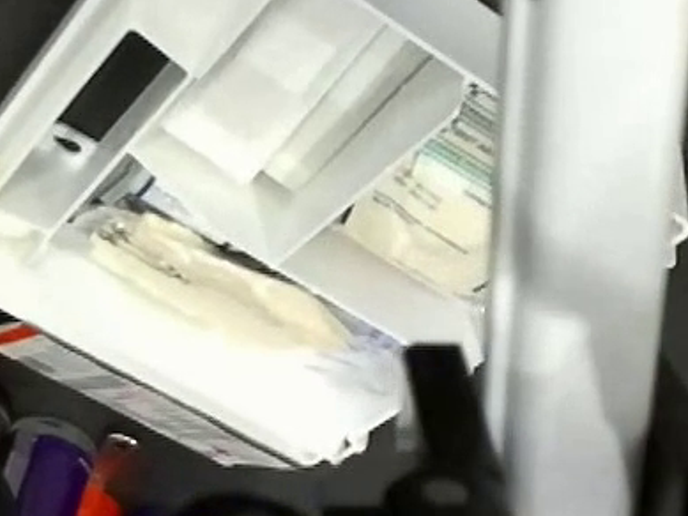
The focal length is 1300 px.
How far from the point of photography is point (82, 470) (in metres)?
0.652

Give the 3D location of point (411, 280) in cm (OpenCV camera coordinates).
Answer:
(2.4, 0.8, 47.1)

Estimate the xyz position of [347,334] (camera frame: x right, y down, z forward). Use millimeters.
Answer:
(1, 31, 511)

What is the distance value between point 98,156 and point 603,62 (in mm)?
352

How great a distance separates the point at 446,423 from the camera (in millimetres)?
145

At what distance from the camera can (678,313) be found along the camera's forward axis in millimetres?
528

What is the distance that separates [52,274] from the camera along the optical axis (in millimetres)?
520

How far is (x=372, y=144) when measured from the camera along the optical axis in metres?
0.419

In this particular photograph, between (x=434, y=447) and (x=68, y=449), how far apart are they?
538 mm

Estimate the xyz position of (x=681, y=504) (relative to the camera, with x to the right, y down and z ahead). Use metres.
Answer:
(0.036, 0.026, 0.138)

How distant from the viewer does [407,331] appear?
1.573 feet

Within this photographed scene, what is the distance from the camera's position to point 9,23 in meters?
0.462

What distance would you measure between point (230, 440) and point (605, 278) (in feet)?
1.587

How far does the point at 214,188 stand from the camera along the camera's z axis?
45.6cm

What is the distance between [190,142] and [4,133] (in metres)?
0.064

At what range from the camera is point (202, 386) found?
0.558m
